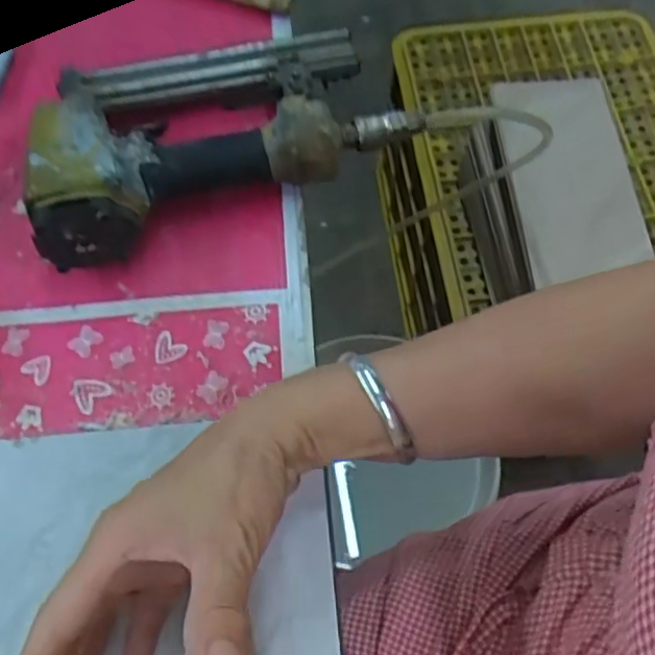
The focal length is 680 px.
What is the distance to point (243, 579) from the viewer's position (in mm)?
266

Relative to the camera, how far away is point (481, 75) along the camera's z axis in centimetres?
105.0

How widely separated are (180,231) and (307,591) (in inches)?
8.98

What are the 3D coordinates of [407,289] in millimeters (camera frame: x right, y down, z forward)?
(134, -64, 1146)

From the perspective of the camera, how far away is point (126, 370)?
413 millimetres

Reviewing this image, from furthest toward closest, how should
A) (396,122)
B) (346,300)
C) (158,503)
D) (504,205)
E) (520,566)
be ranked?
(346,300)
(504,205)
(396,122)
(520,566)
(158,503)

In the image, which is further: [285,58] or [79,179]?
[285,58]

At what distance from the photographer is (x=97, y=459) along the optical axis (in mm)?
374

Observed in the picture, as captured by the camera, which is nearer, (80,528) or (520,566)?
(80,528)

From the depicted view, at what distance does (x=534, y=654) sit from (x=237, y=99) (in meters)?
0.396

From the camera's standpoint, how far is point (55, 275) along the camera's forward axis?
0.432m

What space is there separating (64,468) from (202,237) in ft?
0.532

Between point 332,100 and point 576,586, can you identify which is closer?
point 576,586

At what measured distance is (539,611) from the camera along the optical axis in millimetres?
366

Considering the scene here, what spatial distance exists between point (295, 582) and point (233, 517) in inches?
3.76

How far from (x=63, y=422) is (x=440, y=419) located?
0.226 meters

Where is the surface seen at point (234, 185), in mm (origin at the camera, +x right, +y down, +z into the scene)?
(-59, -90, 429)

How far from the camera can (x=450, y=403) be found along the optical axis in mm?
314

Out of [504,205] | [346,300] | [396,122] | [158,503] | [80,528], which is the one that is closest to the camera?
[158,503]

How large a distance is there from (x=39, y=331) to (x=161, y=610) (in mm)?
194

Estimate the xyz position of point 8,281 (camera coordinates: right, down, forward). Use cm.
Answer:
(-20.6, -3.0, 44.0)

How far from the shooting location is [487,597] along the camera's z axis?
0.402 metres

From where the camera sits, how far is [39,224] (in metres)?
0.389
